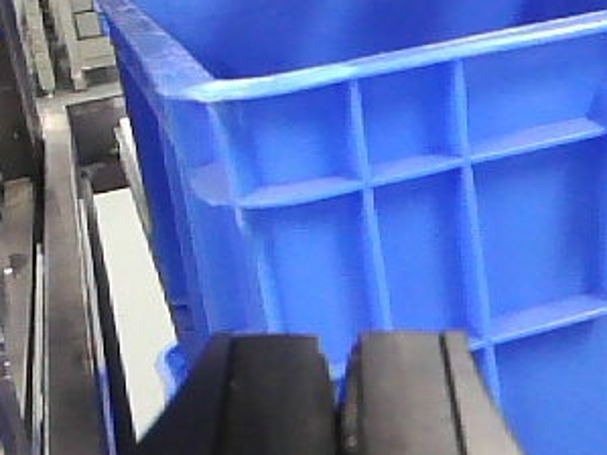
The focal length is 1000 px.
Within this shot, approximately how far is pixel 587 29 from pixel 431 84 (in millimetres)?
42

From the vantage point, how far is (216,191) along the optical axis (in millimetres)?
265

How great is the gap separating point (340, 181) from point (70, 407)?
25.1cm

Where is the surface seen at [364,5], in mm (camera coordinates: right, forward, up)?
(41, 669, 150)

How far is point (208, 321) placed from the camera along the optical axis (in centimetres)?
30.8

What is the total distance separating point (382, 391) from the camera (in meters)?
0.100

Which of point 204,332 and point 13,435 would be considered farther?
point 204,332

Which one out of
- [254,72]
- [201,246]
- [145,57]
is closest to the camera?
[201,246]

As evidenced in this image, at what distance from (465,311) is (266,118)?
7.8 cm

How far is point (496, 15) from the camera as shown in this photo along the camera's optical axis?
69.3 centimetres

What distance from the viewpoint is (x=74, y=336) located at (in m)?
0.539

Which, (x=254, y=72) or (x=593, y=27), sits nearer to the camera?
(x=593, y=27)

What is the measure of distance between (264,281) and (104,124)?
78.6 centimetres

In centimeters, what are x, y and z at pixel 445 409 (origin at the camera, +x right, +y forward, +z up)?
(1.3, 9.7, -1.7)

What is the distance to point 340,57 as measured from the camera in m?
0.675

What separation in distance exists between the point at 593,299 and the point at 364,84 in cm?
9.4

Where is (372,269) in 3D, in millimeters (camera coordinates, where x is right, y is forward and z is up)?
(19, 275, -11)

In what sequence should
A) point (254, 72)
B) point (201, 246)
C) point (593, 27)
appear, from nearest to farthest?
1. point (593, 27)
2. point (201, 246)
3. point (254, 72)

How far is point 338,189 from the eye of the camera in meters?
0.260

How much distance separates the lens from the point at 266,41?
66.3cm

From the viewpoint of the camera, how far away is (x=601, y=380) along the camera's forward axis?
0.302 m

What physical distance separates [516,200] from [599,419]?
77 millimetres

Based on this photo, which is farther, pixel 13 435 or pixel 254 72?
pixel 254 72
